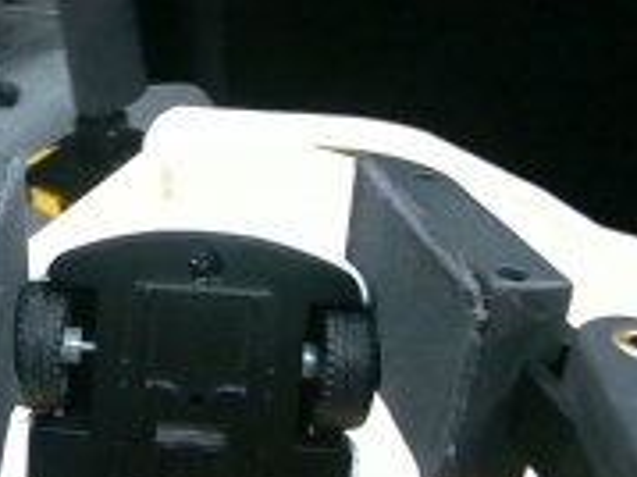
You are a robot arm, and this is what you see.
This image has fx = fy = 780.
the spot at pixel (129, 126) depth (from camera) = 157.7 centimetres
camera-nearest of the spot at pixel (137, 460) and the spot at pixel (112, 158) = the spot at pixel (137, 460)
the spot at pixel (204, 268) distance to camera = 9.9 centimetres
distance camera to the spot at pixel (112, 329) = 9.6 centimetres
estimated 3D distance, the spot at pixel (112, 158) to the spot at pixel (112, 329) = 151.4 centimetres
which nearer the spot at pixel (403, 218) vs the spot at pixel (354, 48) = the spot at pixel (403, 218)
